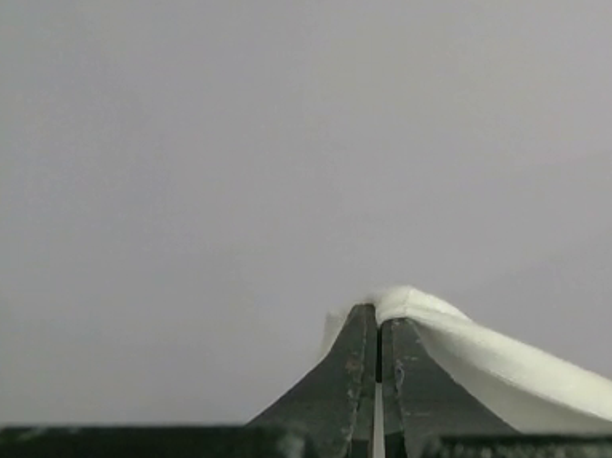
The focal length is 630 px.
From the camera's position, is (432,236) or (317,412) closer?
(317,412)

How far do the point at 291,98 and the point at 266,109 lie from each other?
0.096 ft

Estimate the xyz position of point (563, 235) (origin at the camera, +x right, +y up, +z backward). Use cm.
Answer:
(31.1, -0.7, -72.4)

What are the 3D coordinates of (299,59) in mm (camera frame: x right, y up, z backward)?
(-5, 175, -655)

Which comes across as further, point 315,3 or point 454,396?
point 315,3

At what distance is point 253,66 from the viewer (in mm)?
655

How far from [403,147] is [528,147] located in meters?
0.146

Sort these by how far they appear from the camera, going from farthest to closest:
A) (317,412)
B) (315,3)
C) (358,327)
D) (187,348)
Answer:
(187,348) > (315,3) > (358,327) > (317,412)

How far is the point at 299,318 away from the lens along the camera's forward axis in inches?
28.86

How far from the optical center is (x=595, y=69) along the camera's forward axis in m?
0.674

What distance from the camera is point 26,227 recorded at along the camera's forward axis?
0.688 m

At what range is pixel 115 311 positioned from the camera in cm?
71.9

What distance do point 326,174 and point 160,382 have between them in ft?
1.018

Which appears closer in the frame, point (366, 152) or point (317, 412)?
point (317, 412)

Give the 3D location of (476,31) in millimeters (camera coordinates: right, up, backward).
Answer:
(183, 213, -657)

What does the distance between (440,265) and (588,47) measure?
0.299m

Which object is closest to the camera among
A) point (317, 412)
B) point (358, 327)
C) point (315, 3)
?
point (317, 412)

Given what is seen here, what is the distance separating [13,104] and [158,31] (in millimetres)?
159

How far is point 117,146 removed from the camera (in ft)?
2.197

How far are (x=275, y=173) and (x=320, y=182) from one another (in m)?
0.049

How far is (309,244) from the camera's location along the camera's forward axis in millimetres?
710

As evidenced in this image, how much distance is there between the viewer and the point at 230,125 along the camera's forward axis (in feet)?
2.197

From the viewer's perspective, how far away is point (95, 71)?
647 millimetres
